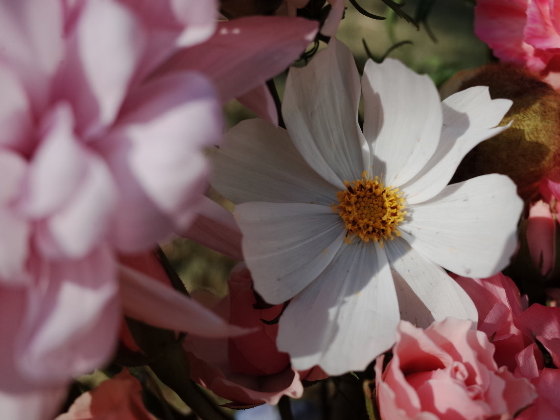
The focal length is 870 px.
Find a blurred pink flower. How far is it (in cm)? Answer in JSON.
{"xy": [244, 353], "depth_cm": 21.0}
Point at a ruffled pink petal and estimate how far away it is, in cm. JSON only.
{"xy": [161, 158], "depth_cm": 14.4}
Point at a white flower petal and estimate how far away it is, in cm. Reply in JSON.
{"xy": [326, 114], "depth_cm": 20.8}
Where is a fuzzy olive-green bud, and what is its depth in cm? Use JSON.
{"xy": [525, 130], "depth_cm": 23.0}
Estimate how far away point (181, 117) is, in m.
0.15
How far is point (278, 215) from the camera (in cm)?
20.1
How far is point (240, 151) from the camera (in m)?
0.20
